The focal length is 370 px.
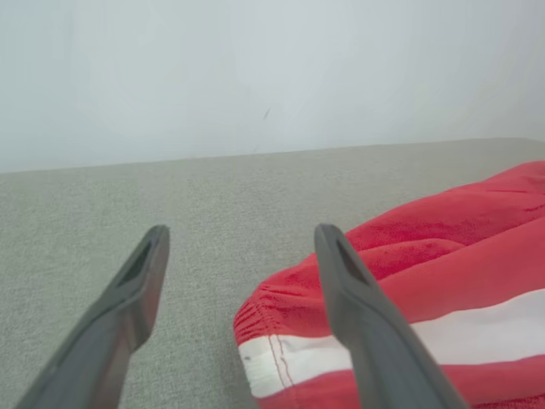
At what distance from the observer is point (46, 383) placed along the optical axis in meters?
0.058

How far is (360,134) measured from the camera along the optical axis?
0.695 metres

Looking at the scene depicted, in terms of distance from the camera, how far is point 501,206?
260mm

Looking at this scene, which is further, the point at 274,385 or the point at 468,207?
the point at 468,207

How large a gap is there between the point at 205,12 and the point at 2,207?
36.7cm

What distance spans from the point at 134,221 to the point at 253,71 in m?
0.360

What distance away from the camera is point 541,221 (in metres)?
0.254

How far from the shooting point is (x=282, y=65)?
585 mm

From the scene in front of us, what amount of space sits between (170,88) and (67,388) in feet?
1.756

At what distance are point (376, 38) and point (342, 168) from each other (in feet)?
0.991

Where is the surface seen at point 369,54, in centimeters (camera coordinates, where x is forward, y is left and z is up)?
(62.7, -15.8, 24.2)

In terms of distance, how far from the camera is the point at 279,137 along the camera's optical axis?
642 millimetres

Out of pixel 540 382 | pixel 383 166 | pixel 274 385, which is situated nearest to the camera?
pixel 274 385

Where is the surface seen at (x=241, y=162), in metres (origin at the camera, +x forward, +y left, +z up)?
(0.433, 0.035, 0.049)

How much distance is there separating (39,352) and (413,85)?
2.257 ft

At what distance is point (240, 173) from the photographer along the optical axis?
0.403 metres

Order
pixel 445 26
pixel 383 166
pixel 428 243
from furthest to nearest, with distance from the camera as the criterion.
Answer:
pixel 445 26 → pixel 383 166 → pixel 428 243

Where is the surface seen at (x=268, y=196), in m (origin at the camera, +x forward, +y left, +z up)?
(0.356, 0.002, 0.007)

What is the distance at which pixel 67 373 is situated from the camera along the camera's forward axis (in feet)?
0.200

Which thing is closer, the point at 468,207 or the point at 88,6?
the point at 468,207

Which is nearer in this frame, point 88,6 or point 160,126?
point 88,6

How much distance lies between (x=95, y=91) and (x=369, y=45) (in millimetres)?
429

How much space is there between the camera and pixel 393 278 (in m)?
0.211
